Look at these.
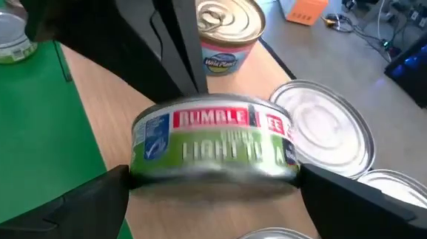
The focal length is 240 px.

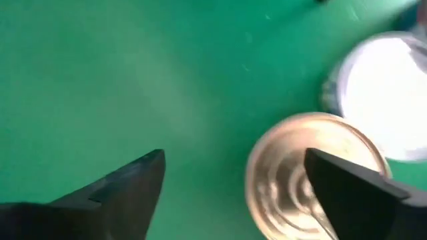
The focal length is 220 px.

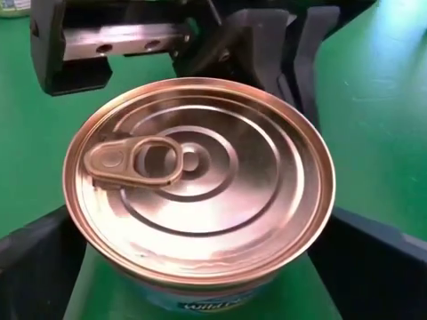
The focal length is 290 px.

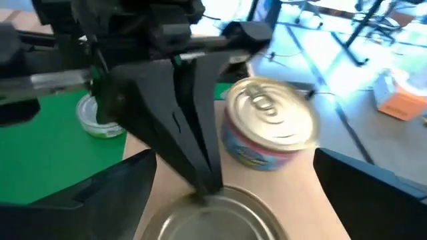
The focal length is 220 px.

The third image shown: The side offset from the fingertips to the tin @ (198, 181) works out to 0.002 metres left.
